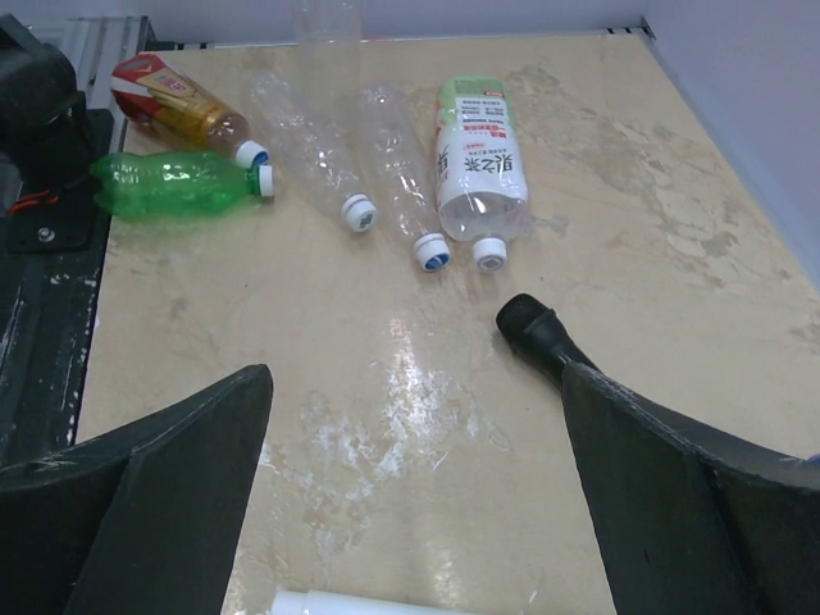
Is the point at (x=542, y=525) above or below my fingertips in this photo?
Below
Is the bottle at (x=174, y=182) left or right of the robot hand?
Left
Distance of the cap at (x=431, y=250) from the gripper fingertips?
About 326mm
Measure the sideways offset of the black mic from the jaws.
Right 92mm
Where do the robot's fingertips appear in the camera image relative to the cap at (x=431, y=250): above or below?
Below
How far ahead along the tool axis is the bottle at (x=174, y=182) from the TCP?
About 325mm
